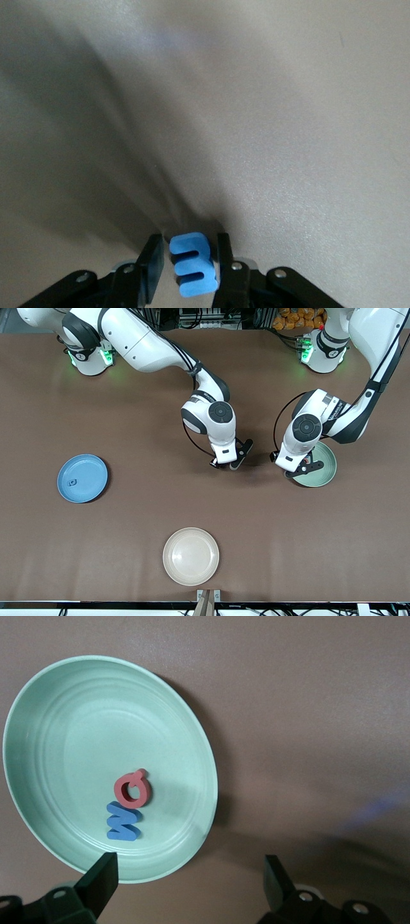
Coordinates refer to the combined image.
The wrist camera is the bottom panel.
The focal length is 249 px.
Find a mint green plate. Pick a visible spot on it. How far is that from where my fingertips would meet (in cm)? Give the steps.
Where the fingertips would meet: pixel (191, 866), depth ≈ 16.4 cm
Mint green plate: pixel (186, 739), depth ≈ 20.5 cm
Ahead = object depth - fingertip depth = 20.5 - 16.4 = 4.1 cm
Right of the fingertips ≈ -0.6 cm
Down from the fingertips ≈ -9.0 cm
Total distance = √(ahead² + right² + down²) = √(4.1² + (-0.6)² + (-9.0)²) = 9.9 cm
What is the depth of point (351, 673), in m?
0.176
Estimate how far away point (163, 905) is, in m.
0.265
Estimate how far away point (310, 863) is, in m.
0.219
